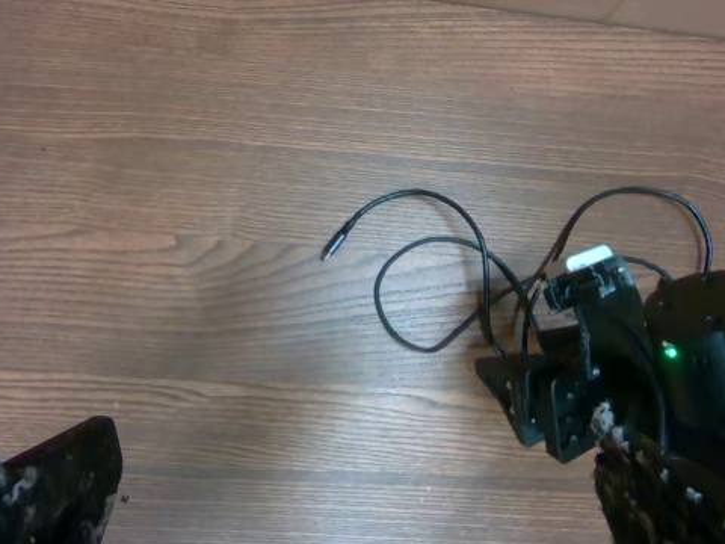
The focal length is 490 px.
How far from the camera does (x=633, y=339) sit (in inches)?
11.92

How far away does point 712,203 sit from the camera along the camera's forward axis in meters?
0.49

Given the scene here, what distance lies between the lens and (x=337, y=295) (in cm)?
43.8

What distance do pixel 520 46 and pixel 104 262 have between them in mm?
442

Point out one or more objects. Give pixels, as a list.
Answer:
- cables (410, 192)

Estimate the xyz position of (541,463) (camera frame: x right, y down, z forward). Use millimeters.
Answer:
(161, 172, 439)

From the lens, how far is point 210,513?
405 millimetres

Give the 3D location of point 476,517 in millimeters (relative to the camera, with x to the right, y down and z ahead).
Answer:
(100, 215, 427)

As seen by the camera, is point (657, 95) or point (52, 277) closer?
point (52, 277)

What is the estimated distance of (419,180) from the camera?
459 mm

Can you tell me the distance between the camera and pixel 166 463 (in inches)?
16.00

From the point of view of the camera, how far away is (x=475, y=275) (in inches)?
17.85

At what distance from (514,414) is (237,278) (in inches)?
9.89

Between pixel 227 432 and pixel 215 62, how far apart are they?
33.2 centimetres

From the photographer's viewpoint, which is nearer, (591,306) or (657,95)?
(591,306)

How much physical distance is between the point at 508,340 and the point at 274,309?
214 mm

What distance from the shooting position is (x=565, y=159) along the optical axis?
0.48m
